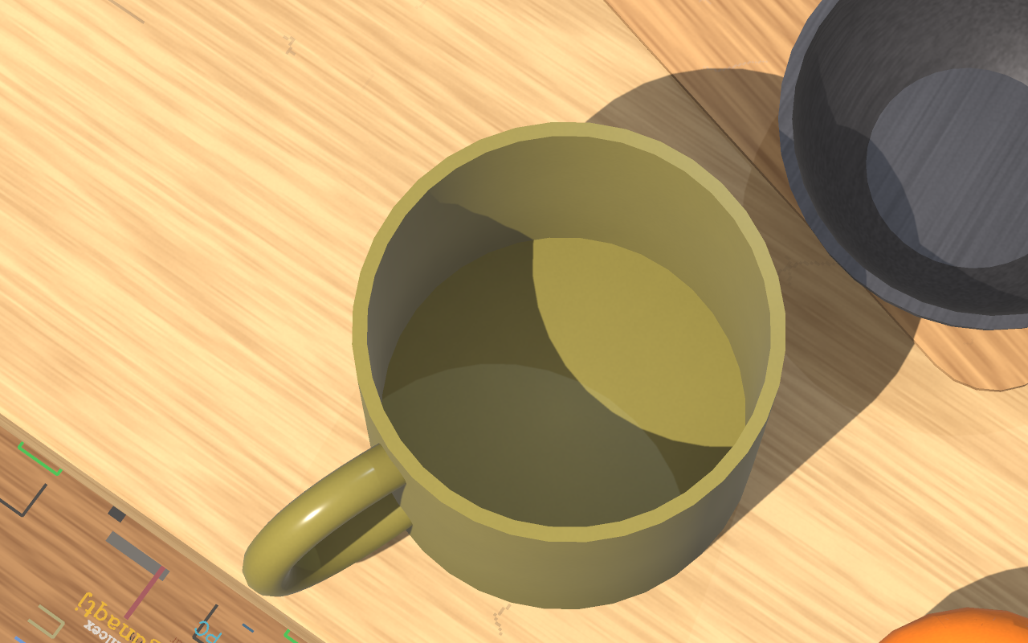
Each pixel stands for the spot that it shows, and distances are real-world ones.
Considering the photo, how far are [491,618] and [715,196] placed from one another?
11.6 cm

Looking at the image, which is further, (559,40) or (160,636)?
(160,636)

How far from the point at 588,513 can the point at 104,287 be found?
120mm

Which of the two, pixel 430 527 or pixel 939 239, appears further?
pixel 939 239

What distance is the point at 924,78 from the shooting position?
74.5 centimetres

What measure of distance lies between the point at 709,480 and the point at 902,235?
112 mm

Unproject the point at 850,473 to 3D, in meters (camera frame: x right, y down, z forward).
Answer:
(0.075, 0.034, 0.728)

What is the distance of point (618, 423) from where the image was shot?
72.7 cm

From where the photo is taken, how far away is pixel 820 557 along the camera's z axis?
723 mm

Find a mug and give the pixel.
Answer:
(549, 374)

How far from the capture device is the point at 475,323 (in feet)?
2.403

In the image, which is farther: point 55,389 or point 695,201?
point 55,389

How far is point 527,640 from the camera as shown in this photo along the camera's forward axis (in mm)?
718

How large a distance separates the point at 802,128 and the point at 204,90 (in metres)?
0.138

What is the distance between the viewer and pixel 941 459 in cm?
72.9

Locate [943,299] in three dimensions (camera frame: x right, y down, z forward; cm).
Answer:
(9.4, -0.5, 72.0)

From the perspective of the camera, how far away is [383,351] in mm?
711

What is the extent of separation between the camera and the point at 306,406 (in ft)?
2.401
